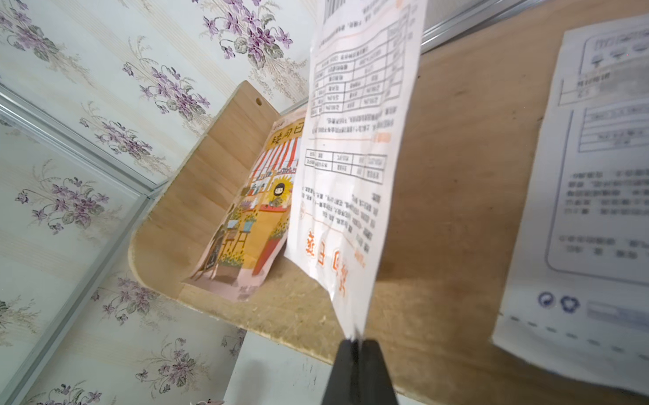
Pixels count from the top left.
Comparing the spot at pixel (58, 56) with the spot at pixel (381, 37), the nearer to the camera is the spot at pixel (381, 37).
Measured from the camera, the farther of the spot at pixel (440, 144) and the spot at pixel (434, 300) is the spot at pixel (440, 144).
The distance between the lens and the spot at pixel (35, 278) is 64.4 cm.
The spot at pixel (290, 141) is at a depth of 27.5 cm.
